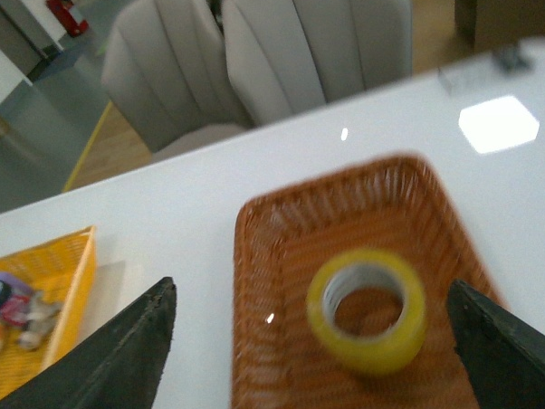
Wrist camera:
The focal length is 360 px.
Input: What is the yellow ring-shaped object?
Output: It looks like a roll of tape.
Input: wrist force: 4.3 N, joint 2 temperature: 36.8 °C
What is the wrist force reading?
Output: The wrist force reads 4.3 N.
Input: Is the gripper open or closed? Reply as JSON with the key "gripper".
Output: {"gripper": "open"}
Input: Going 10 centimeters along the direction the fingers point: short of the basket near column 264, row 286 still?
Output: Yes
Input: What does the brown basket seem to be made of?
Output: Plastic, by the look of it
